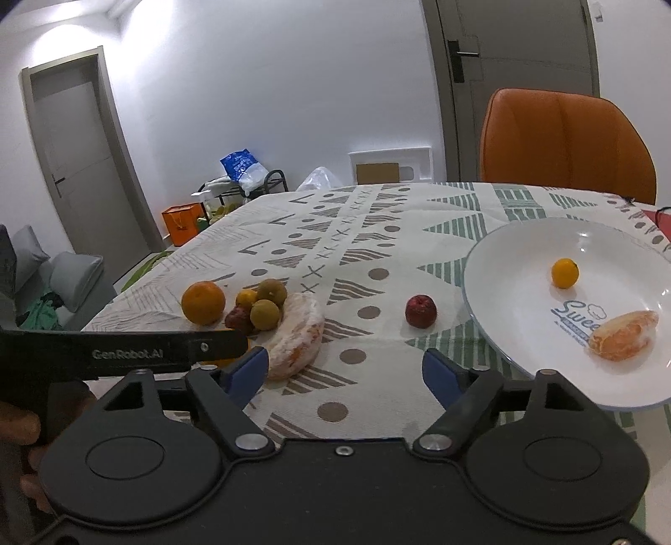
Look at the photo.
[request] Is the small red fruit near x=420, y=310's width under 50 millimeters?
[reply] Yes
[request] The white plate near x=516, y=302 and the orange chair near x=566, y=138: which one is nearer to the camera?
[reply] white plate
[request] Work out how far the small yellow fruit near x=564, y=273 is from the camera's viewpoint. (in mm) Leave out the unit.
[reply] 208
